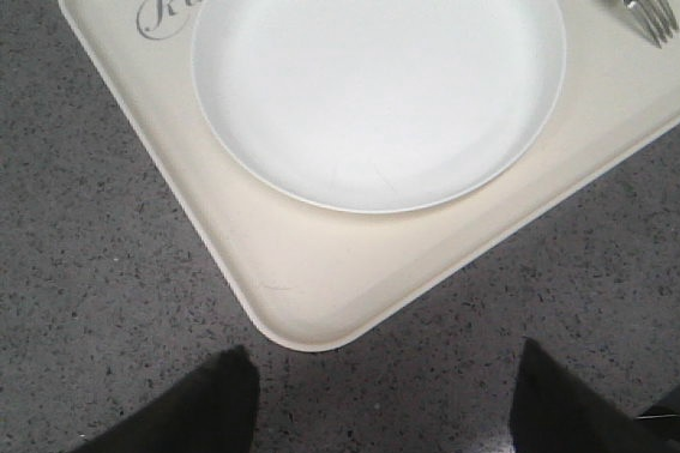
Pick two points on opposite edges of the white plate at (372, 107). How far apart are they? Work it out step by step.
True size ≈ 17.4 cm
Edges: (202, 106), (553, 106)
Size in pixels = 553 - 202 = 351 px
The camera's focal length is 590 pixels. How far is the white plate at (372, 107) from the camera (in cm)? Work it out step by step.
Distance = focal length · true size / size in pixels = 590 · 17.4 / 351 = 29.2 cm
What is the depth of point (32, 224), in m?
0.29
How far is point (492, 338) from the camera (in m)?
0.27
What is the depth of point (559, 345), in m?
0.26
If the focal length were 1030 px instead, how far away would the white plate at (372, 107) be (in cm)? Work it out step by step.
Distance = focal length · true size / size in pixels = 1030 · 17.4 / 351 = 51.1 cm
